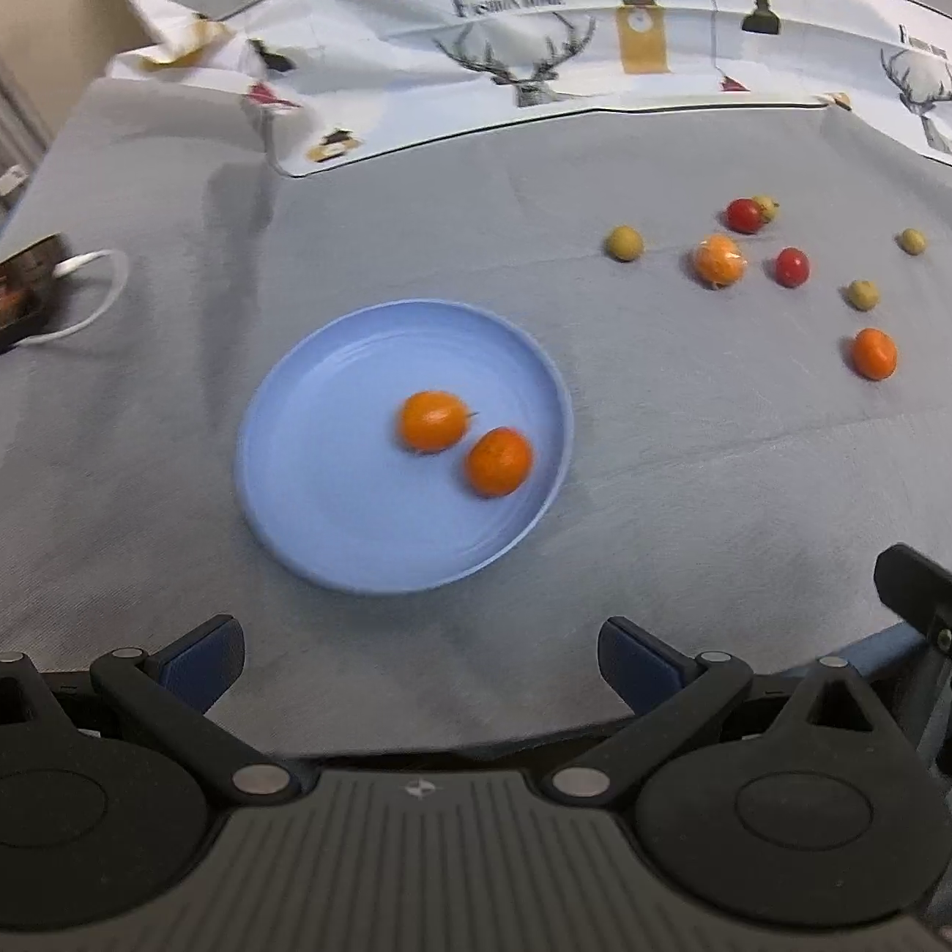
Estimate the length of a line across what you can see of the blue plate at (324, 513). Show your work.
Real size ≈ 20.1 cm
Edges: (247, 517), (559, 377)
Size in pixels = √((559 - 247)² + (517 - 377)²) = 342 px
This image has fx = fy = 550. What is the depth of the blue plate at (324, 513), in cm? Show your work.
Distance from the camera = focal length × real size / size in pixels = 550 × 20.1 / 342 = 32.3 cm
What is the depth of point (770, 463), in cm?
29.1
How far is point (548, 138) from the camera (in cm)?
45.4
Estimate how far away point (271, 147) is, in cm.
43.9
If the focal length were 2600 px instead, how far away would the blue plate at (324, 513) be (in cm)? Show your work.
Distance from the camera = focal length × real size / size in pixels = 2600 × 20.1 / 342 = 152.8 cm
